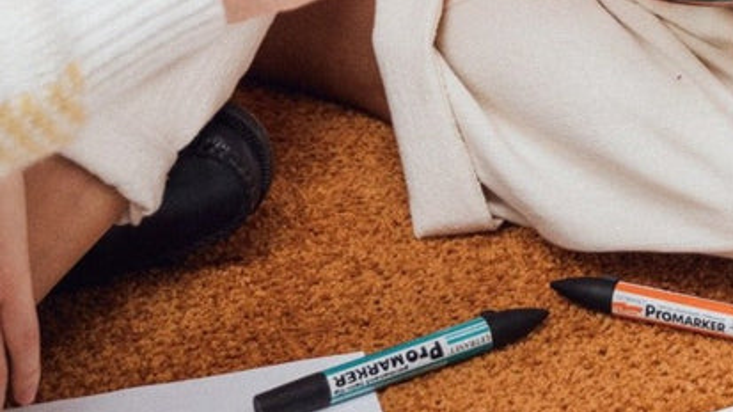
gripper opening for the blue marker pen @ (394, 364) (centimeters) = 1.6
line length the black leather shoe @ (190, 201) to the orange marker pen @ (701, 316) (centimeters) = 26.9
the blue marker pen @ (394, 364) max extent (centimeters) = 14.5
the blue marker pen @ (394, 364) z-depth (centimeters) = 133.8
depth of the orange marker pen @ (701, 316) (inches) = 54.8
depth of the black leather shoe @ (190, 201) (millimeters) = 1429
